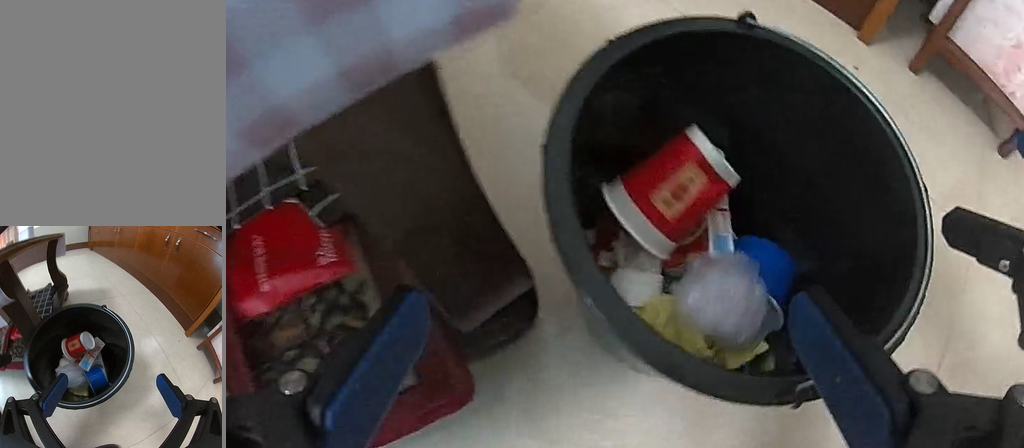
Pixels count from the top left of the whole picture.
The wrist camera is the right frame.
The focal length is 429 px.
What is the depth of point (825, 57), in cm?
26.8
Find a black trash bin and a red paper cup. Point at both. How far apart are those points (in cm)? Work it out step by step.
Black trash bin: pixel (555, 153), depth ≈ 21.0 cm
Red paper cup: pixel (670, 191), depth ≈ 28.4 cm
Gap across the image ≈ 7.1 cm
Depth gap = 28.4 - 21.0 = 7.4 cm
Straight-line distance = √(gap across the image² + depth gap²) = √(7.1² + 7.4²) = 10.3 cm
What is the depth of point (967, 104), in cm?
65.7
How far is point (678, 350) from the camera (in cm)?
16.5
